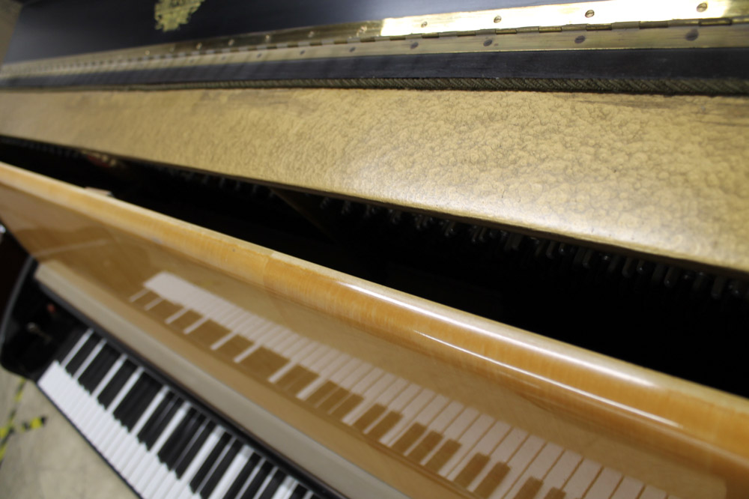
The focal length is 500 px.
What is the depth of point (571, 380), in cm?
25.2
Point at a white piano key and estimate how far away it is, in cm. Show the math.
Pixel: (132, 441)
Edges: (118, 464), (164, 386)
Size in the image = sqrt((164 - 118)^2 + (464 - 386)^2) = 91 px
Actual size: about 12.9 cm
Distance from the camera = focal length * actual size / size in the image = 500 * 12.9 / 91 = 70.9 cm
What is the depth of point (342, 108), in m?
0.40
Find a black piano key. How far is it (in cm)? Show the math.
Pixel: (186, 442)
Edges: (170, 469), (202, 414)
Size in the image = sqrt((202 - 170)^2 + (469 - 414)^2) = 64 px
Actual size: about 8.4 cm
Distance from the camera = focal length * actual size / size in the image = 500 * 8.4 / 64 = 65.6 cm
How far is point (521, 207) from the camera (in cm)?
30.6
